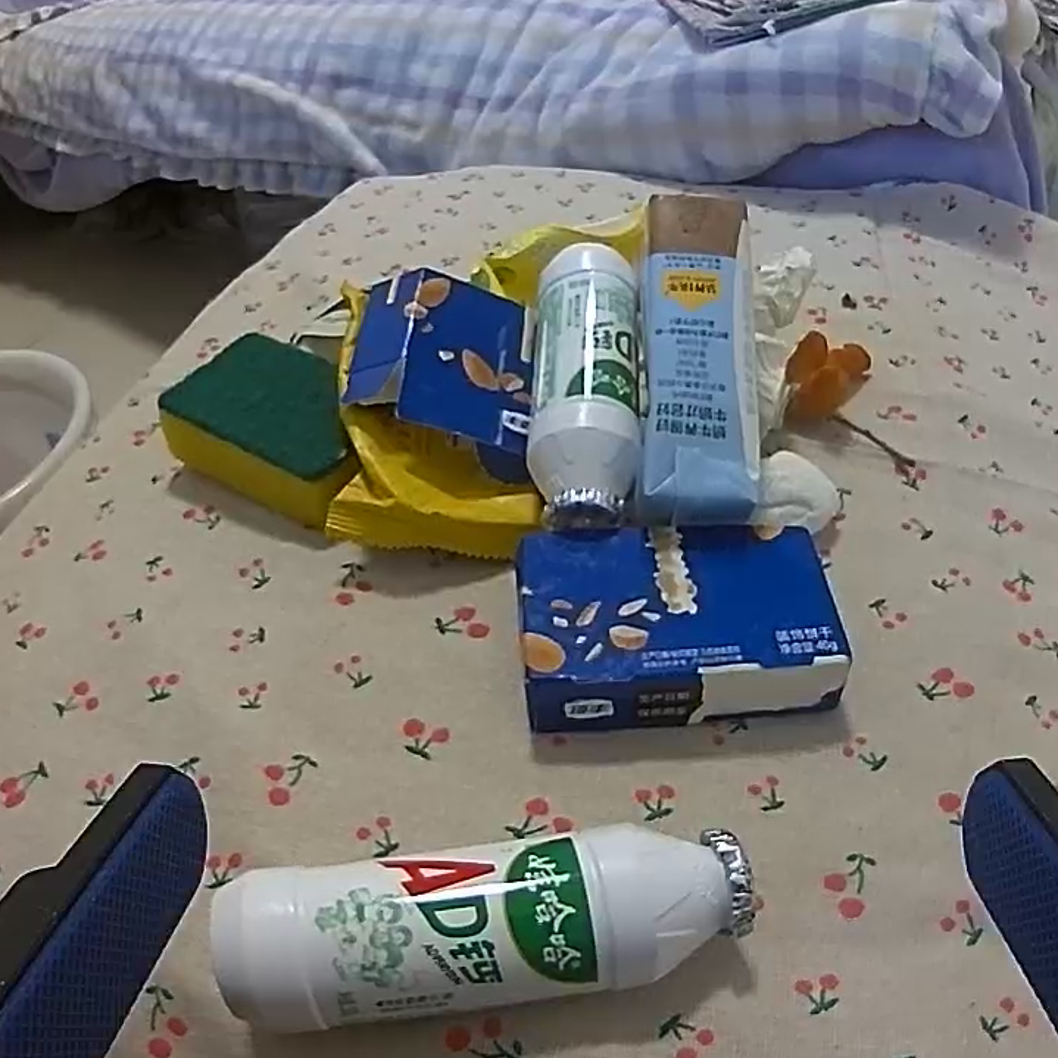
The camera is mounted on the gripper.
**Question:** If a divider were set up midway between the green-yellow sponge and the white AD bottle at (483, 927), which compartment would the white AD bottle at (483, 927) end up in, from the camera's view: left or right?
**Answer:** right

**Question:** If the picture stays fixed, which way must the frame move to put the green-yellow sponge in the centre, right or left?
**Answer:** left

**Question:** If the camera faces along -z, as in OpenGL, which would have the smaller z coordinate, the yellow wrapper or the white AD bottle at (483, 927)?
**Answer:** the yellow wrapper

